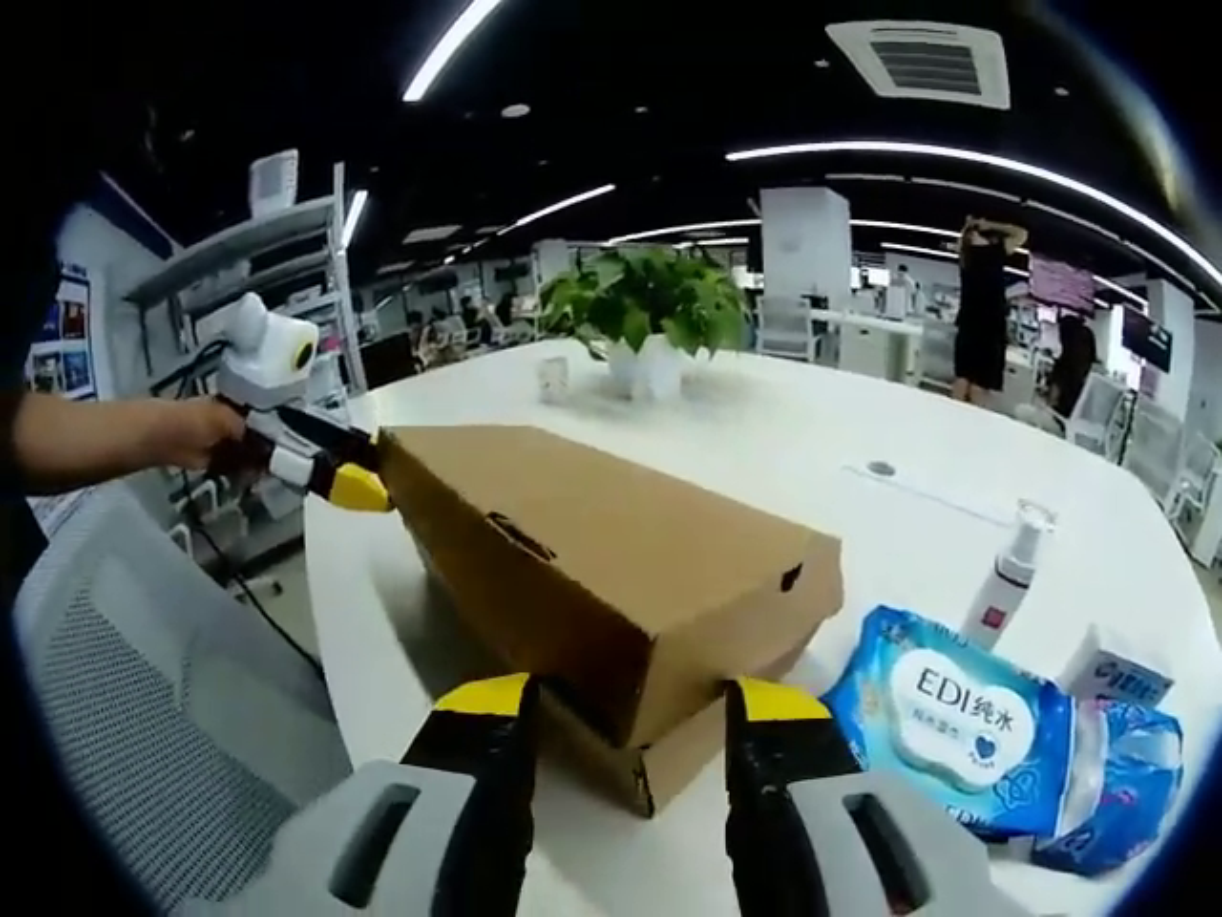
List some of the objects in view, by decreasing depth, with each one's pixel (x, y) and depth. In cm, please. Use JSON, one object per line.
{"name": "gray mesh chair", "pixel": [783, 329], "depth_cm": 299.8}
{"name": "gray mesh chair", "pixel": [938, 339], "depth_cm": 214.2}
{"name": "green potted plant", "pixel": [640, 312], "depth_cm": 59.6}

